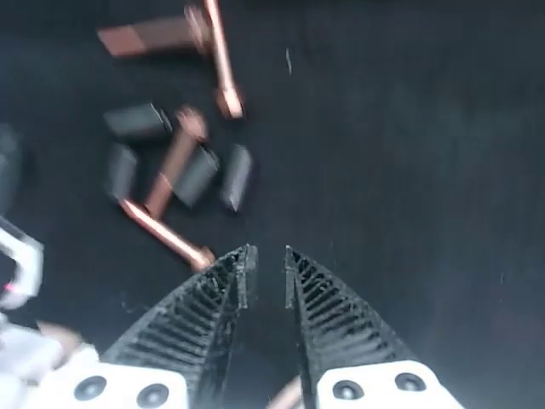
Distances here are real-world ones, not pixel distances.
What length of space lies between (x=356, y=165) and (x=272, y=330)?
13.4 cm

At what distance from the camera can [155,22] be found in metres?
0.262

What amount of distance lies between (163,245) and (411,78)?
0.674 feet

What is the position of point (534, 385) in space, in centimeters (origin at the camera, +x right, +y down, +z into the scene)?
(18.5, 13.0, 26.7)

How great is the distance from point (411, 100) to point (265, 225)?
127 mm

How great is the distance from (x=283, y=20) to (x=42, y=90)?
0.588ft

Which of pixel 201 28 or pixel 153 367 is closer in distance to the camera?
pixel 153 367

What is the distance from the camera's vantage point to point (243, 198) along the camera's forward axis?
0.273m

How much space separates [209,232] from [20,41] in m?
0.192

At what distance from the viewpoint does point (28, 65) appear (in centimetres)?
27.9

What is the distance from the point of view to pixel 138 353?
8.5cm

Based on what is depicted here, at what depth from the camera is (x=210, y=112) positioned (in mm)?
266

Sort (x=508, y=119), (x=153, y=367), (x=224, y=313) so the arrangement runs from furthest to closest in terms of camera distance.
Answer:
(x=508, y=119)
(x=224, y=313)
(x=153, y=367)

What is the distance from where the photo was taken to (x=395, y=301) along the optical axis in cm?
27.0

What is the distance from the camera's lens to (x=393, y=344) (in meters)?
0.089

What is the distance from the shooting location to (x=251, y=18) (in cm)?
25.4

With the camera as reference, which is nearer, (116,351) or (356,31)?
(116,351)

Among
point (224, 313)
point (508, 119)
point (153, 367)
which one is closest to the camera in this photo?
point (153, 367)

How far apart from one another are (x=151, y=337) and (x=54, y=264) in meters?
0.252

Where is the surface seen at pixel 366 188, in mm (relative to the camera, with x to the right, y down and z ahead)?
(66, -7, 260)

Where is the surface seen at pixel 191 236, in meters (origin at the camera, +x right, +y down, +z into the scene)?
(-0.057, 0.027, 0.282)

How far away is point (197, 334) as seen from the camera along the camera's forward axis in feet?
0.302
